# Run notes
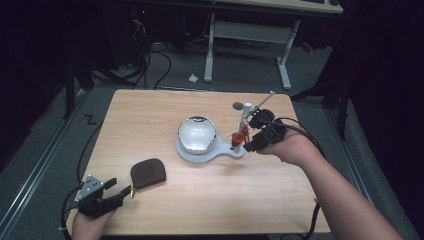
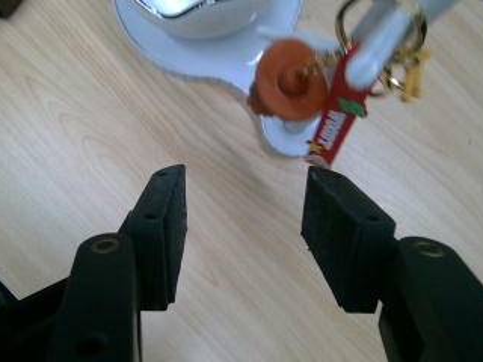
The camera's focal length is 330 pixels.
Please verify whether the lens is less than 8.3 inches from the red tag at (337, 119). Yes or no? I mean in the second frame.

Yes.

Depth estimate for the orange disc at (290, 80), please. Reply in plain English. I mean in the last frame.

The distance between the lens and the orange disc at (290, 80) is 6.3 inches.

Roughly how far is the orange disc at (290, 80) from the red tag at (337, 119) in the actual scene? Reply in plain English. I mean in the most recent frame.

Between the orange disc at (290, 80) and the red tag at (337, 119), the distance is 1.2 inches.

